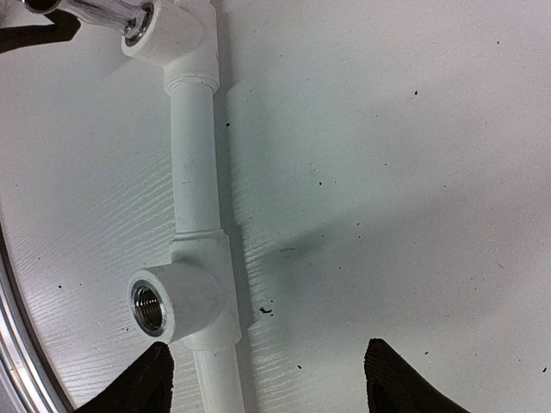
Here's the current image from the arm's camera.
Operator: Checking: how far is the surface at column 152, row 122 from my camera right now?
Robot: Approx. 7.4 in
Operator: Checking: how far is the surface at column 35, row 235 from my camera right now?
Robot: Approx. 7.9 in
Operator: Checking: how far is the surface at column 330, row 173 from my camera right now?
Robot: Approx. 6.7 in
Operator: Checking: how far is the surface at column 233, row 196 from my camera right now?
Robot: Approx. 7.0 in
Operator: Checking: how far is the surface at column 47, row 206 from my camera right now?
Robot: Approx. 7.8 in
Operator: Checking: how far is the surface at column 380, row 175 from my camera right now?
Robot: Approx. 6.5 in
